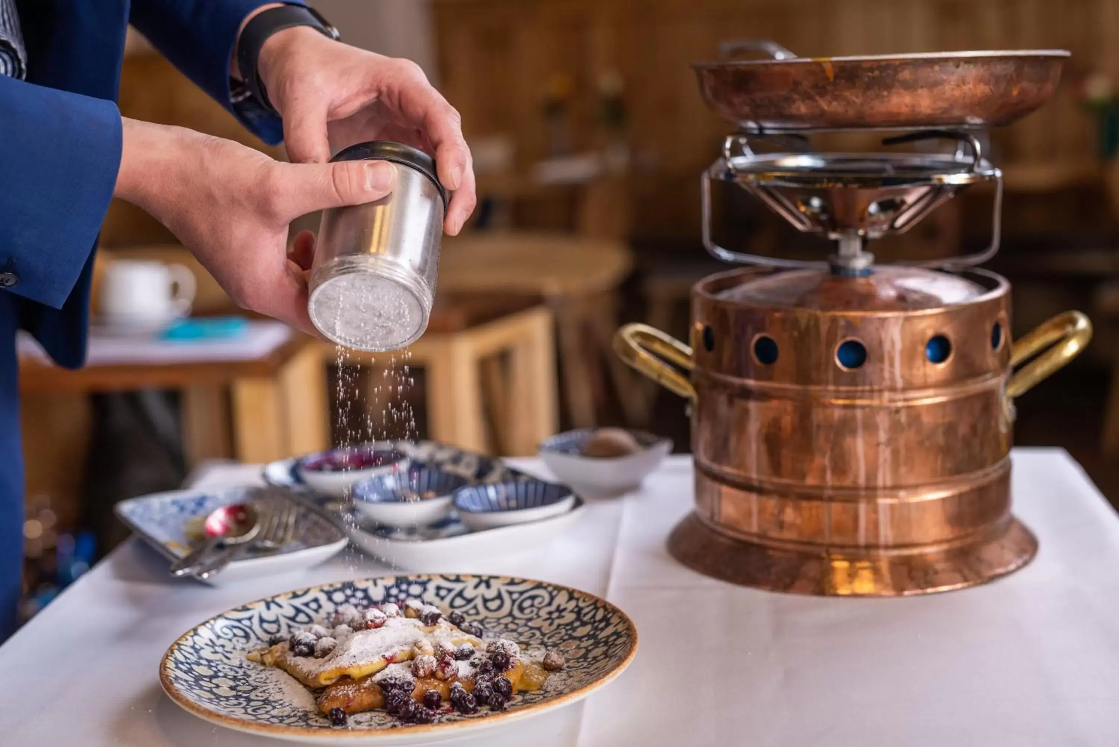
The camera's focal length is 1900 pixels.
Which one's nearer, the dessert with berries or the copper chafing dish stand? The dessert with berries and the copper chafing dish stand differ in depth, and the closer of them is the dessert with berries.
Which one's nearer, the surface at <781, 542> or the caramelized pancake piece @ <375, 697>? The surface at <781, 542> and the caramelized pancake piece @ <375, 697> differ in depth, and the closer of them is the caramelized pancake piece @ <375, 697>.
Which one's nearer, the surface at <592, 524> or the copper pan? The surface at <592, 524> and the copper pan differ in depth, and the closer of them is the copper pan.
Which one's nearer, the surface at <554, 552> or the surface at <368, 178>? The surface at <554, 552> and the surface at <368, 178> differ in depth, and the closer of them is the surface at <368, 178>.
